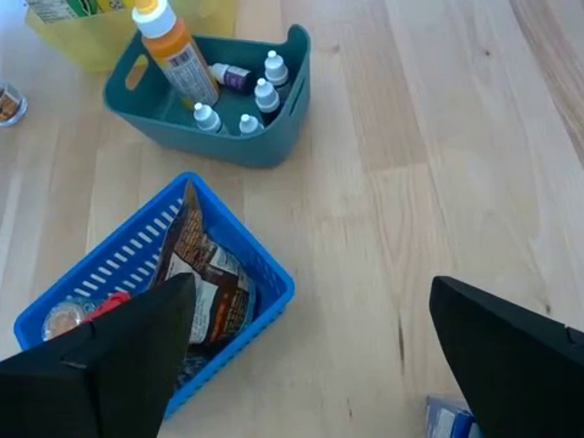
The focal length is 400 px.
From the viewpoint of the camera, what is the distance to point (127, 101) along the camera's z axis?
32.1cm

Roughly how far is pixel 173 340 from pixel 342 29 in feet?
1.121

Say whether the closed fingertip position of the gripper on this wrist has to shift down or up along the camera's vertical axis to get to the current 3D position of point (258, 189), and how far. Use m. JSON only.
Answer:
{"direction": "up", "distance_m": 0.044}

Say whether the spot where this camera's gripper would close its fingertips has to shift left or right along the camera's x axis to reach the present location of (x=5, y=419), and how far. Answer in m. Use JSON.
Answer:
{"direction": "left", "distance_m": 0.037}

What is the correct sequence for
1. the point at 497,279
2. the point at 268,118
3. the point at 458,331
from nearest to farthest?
1. the point at 458,331
2. the point at 497,279
3. the point at 268,118

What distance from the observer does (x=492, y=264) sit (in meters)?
0.257

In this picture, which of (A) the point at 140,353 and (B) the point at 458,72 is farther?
(B) the point at 458,72

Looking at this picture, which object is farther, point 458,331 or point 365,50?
point 365,50

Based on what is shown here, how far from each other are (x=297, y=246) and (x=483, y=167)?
0.143 meters

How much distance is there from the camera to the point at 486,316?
0.274ft

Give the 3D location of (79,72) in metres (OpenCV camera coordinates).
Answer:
(-0.227, -0.156, 0.408)

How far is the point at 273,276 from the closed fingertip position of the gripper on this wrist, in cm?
12.5

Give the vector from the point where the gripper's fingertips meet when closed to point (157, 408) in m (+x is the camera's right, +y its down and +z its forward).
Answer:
(-0.034, 0.020, -0.028)

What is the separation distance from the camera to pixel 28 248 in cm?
33.4

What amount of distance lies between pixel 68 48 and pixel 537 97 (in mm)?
406

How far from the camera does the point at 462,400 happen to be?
23.1cm

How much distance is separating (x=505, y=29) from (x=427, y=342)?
0.257 meters

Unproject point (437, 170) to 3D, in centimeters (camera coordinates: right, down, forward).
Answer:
(10.4, -3.5, 28.9)

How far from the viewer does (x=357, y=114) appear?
0.320 m

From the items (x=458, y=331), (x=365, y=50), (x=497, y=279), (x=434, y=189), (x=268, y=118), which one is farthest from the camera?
(x=365, y=50)

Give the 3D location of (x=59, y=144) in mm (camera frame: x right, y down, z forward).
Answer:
(-229, -73, 375)

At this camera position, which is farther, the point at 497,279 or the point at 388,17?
the point at 388,17

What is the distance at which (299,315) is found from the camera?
0.268 m

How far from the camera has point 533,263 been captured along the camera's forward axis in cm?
25.3

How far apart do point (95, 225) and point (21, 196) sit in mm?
96

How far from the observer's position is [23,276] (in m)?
0.324

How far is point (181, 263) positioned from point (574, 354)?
167 mm
